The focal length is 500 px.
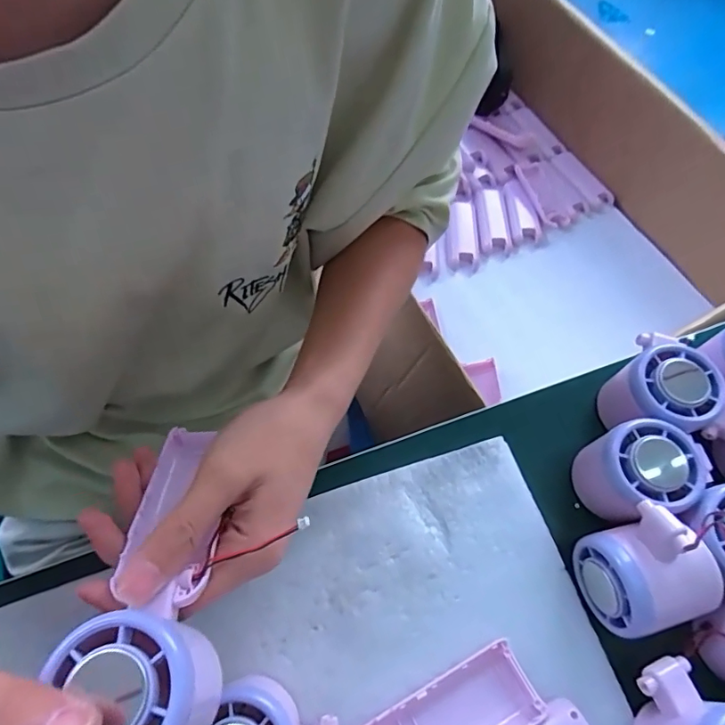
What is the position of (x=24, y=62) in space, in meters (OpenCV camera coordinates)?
(-0.105, -0.093, 0.156)

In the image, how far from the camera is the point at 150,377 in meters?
0.327

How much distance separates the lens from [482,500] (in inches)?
12.85

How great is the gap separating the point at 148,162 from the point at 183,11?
0.176 ft

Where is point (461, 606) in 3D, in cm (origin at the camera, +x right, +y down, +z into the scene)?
(5.9, 14.7, 29.7)

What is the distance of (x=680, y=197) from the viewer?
686mm

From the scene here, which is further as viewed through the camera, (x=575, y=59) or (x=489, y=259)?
(x=575, y=59)

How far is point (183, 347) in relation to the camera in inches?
12.33

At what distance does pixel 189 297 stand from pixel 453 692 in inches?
10.62

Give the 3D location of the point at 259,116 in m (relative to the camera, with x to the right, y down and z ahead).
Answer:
(-0.043, -0.101, 0.211)

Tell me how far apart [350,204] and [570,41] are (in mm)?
784

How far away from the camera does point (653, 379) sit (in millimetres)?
318

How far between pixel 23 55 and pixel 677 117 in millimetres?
781

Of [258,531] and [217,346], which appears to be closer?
[258,531]

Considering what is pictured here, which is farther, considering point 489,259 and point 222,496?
point 489,259

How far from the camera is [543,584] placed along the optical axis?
12.07 inches

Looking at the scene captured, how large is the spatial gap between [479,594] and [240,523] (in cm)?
16.2

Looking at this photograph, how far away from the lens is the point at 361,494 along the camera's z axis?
0.325 m

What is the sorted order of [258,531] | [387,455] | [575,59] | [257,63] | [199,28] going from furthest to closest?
1. [575,59]
2. [387,455]
3. [258,531]
4. [257,63]
5. [199,28]

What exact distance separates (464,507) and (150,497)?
0.628 feet

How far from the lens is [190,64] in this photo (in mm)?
184

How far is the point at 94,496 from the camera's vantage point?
41.9 cm

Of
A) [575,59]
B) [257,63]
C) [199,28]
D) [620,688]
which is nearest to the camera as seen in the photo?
[199,28]
